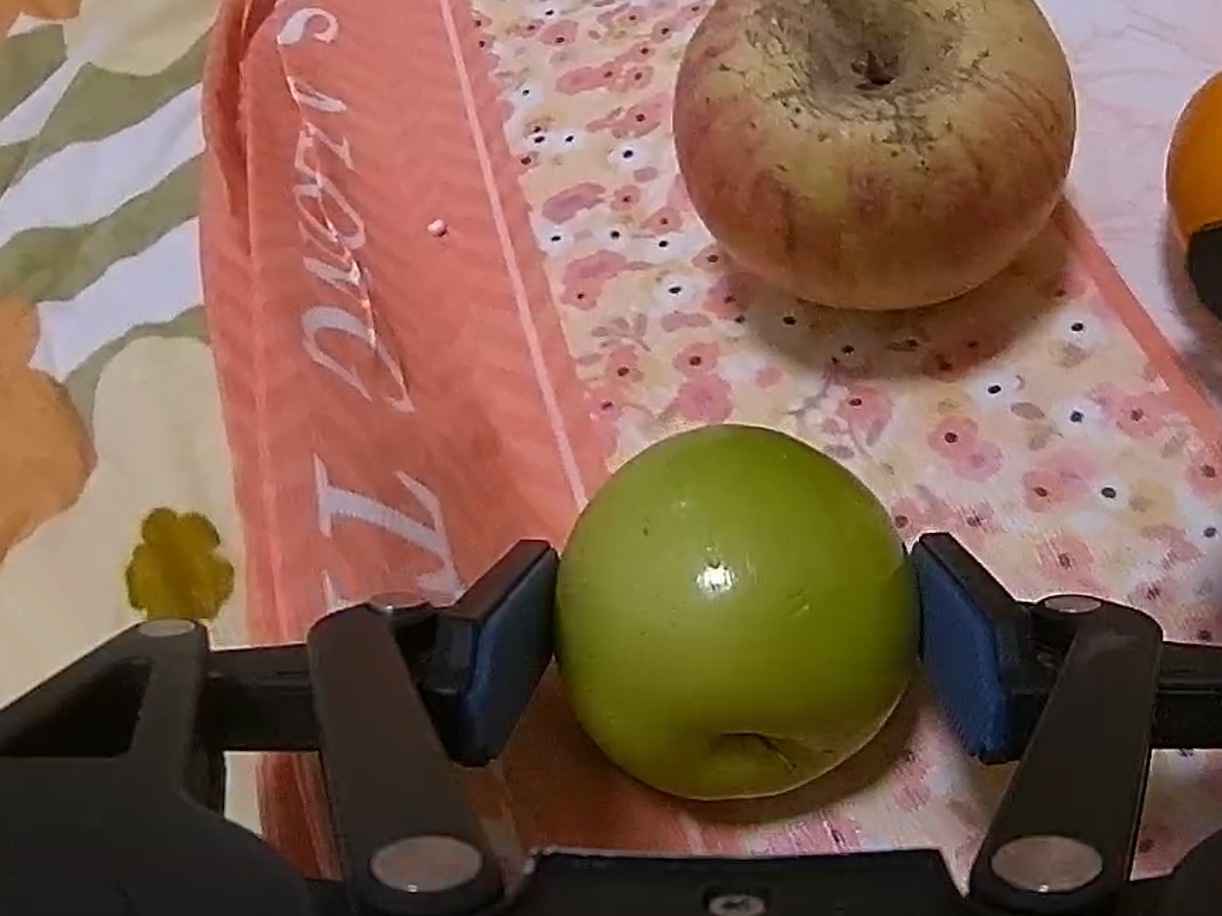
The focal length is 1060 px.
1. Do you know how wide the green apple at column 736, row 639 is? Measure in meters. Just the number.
0.048
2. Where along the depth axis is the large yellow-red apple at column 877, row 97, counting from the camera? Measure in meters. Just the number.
0.165
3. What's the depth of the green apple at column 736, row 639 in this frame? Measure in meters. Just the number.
0.124
